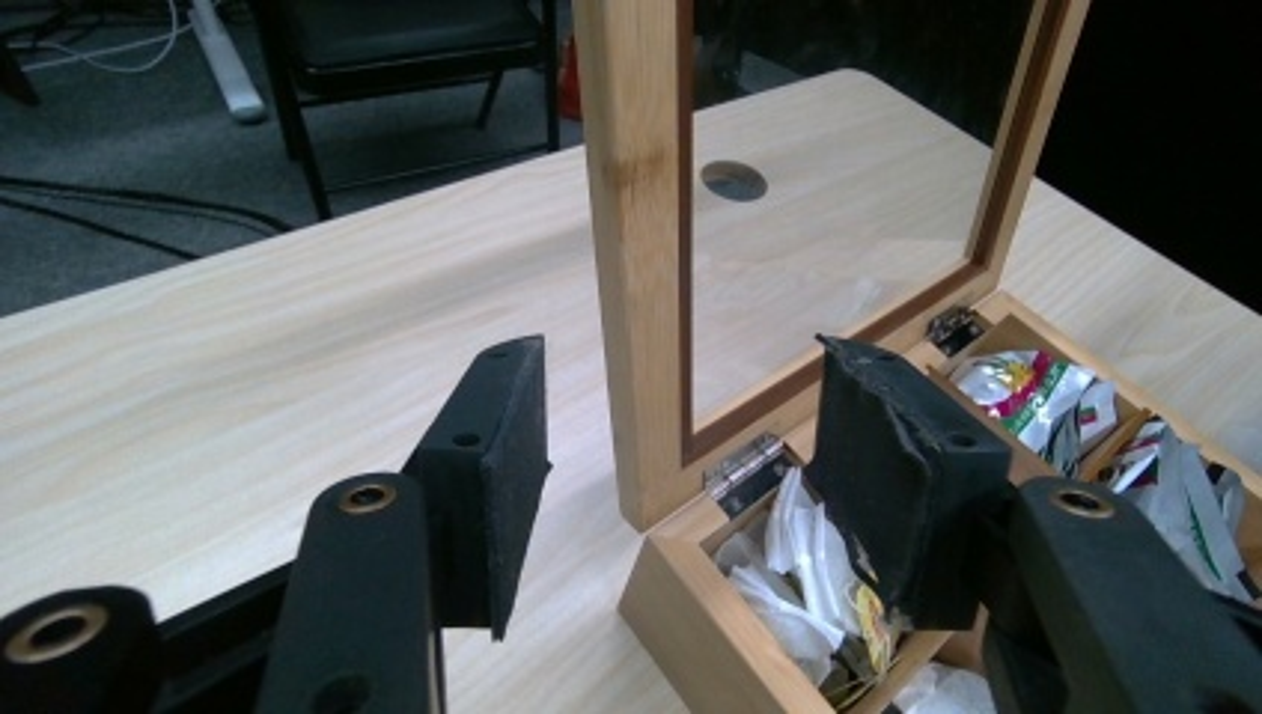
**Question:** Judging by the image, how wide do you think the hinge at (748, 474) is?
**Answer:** About 0.017 meters

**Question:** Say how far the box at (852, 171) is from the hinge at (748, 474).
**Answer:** About 0.110 meters

